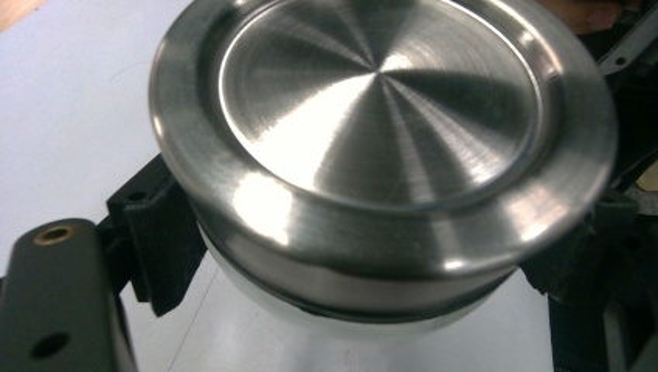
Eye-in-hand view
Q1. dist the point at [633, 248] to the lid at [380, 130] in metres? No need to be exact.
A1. 0.06 m.

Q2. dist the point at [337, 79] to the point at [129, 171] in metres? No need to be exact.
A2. 0.23 m.

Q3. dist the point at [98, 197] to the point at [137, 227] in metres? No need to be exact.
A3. 0.20 m.

